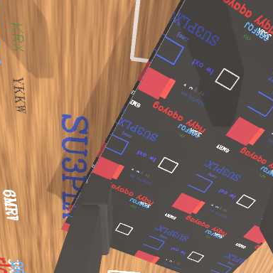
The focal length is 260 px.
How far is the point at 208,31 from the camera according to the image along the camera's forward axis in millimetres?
108

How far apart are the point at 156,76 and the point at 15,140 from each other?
92 millimetres

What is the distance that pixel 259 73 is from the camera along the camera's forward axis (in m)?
0.115

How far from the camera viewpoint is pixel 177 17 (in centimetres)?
10.6

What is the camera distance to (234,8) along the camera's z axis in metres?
0.104

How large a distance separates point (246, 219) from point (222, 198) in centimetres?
2.3

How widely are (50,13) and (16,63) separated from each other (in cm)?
3.1

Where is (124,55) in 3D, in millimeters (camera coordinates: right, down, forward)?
(-6, -40, 129)

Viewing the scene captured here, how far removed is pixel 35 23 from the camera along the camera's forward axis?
124 mm

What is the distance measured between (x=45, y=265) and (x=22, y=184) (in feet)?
0.250

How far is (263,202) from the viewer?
0.148 m

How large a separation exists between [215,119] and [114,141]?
5.1cm

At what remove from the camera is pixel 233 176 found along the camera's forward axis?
0.140 meters

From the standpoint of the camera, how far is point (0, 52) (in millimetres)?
130

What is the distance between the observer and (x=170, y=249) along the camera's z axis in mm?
166

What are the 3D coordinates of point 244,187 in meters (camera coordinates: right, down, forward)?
(0.060, 0.028, 0.143)

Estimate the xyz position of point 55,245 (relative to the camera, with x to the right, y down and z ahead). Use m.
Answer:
(-0.059, 0.080, 0.189)
